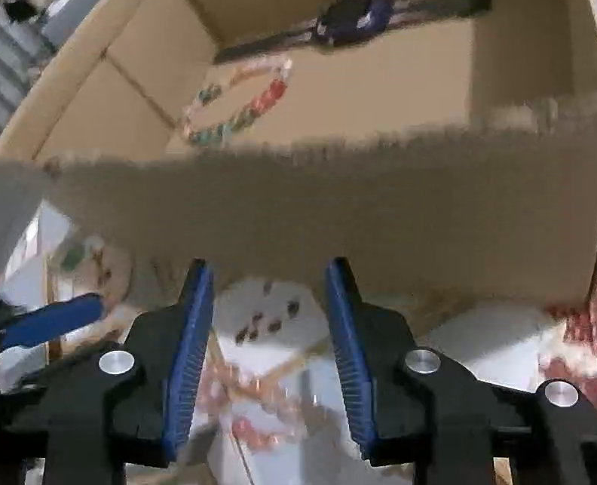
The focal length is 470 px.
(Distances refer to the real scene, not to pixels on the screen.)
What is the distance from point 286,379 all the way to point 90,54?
221mm

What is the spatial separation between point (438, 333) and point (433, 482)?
0.370 ft

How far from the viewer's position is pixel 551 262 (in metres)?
0.12

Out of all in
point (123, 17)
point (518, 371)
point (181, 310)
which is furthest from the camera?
point (123, 17)

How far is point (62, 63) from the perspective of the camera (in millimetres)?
234

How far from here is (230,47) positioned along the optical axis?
13.84 inches

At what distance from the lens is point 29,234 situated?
366 mm

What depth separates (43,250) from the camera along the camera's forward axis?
0.34 metres

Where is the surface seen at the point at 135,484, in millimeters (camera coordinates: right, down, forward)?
(-74, 119, 192)

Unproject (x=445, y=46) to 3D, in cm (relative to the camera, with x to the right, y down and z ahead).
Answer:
(8.4, -10.6, 23.3)

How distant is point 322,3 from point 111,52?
0.15 metres

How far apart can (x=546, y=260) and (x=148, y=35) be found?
0.944ft

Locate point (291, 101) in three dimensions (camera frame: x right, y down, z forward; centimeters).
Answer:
(-0.4, -8.6, 27.4)

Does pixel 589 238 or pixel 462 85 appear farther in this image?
pixel 462 85

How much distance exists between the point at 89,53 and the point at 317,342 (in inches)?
8.56

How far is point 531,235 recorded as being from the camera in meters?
0.11

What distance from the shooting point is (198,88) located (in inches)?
13.19

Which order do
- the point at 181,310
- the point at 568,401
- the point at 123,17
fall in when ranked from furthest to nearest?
the point at 123,17 → the point at 181,310 → the point at 568,401

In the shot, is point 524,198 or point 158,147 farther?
point 158,147

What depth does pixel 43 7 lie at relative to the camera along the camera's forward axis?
1.39 metres

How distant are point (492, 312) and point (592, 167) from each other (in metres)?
0.09

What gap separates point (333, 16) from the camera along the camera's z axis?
275mm

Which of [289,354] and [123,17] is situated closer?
[289,354]
